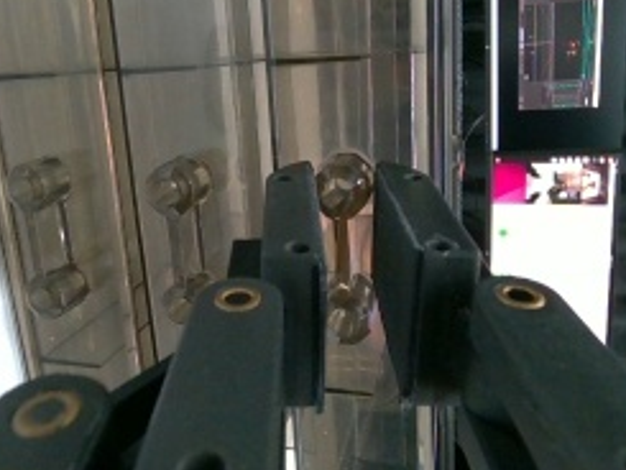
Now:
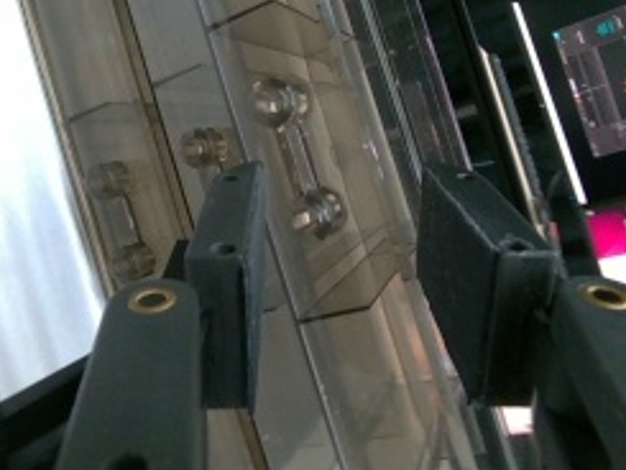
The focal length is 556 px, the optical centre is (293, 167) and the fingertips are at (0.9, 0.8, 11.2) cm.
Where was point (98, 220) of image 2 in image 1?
[20, 238]
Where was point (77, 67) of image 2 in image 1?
[15, 12]
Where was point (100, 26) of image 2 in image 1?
out of view
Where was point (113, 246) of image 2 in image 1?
[35, 272]
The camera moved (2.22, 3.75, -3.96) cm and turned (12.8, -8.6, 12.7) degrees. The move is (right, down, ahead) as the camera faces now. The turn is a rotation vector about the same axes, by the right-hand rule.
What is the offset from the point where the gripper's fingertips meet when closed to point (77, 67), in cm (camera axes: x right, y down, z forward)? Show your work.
In image 1: (15, 12)
Lens distortion: small
With the camera's turn undone = (15, 12) rotated by (-12.8, 8.6, -12.7) degrees = (106, 195)
Shift in y = 195 − 67 = 128 px
Pixels from centre = 195 − 167 = 28 px
Depth = (focal length × move down − pixels from centre × move ahead) ÷ shift = (556 × 3.75 − 28 × (-3.96)) ÷ 128 = (2085 − (-110.88)) ÷ 128 = 2195.88 ÷ 128 = 17.2 cm
Right of the camera = (x − centre x) × depth ÷ focal length = (77 − 293) × 17.2 ÷ 556 = -6.7 cm
Down from the camera = (y − centre y) × depth ÷ focal length = (67 − 167) × 17.2 ÷ 556 = -3.1 cm
From the fingertips = (right, down, depth) − fingertips = (-6.7, -3.1, 17.2) − (0.9, 0.8, 11.2) = (-7.6, -3.9, 6.0) cm
Between the fingers? no
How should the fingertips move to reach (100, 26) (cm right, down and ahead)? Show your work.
In image 1: out of view, so can't triangulate
Depth by eye ≈ 16.7 cm
Right of the camera = (x − centre x) × depth ÷ focal length = (100 − 293) × 16.7 ÷ 556 = -5.8 cm
Down from the camera = (y − centre y) × depth ÷ focal length = (26 − 167) × 16.7 ÷ 556 = -4.2 cm
From the fingertips = (right, down, depth) − fingertips = (-5.8, -4.2, 16.7) − (0.9, 0.8, 11.2) = (-6.7, -5.0, 5.5) cm
Between the fingers? no
